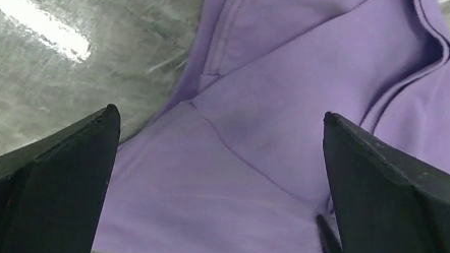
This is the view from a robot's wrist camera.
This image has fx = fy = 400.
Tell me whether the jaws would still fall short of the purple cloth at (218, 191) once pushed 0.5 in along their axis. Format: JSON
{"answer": true}

